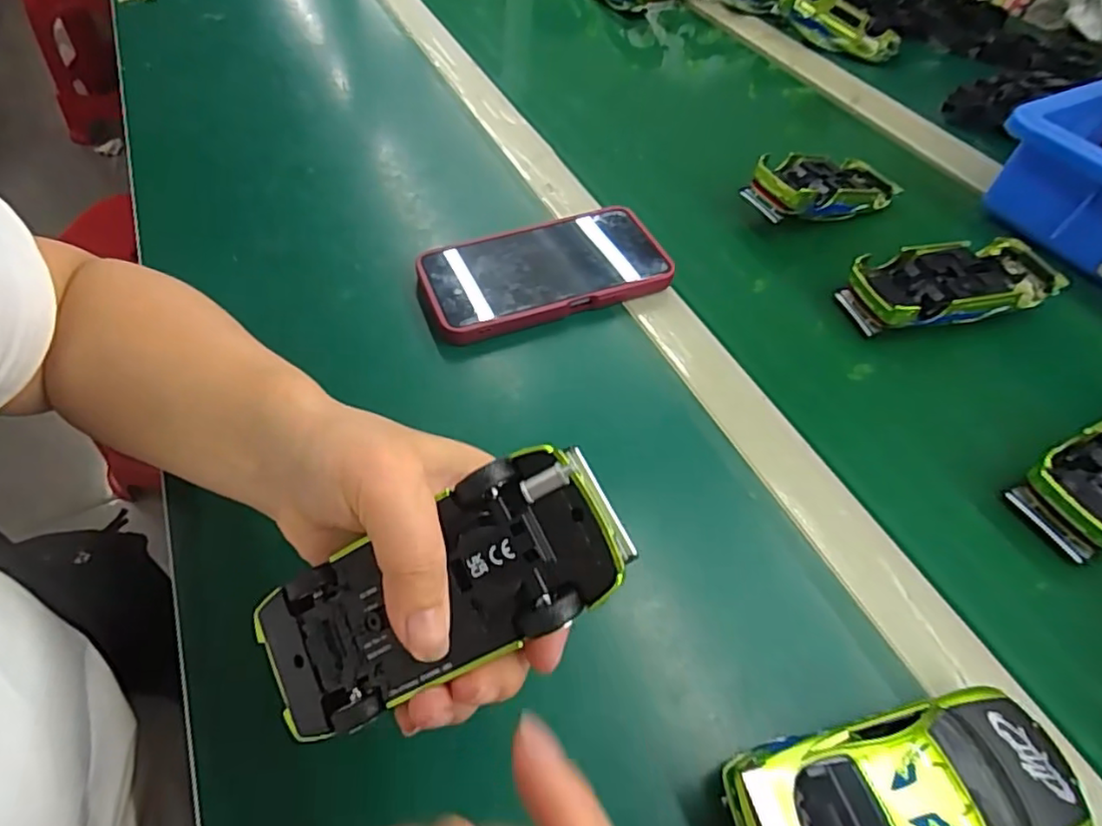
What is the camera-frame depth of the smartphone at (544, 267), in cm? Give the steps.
Edges: (423, 308), (658, 242)
Real size across the view ≈ 16.9 cm
Size in the image = √((658 - 423)² + (308 - 242)²) = 244 px
Focal length ≈ 620 px
Depth = focal length × real size / size in the image = 620 × 16.9 / 244 = 42.9 cm
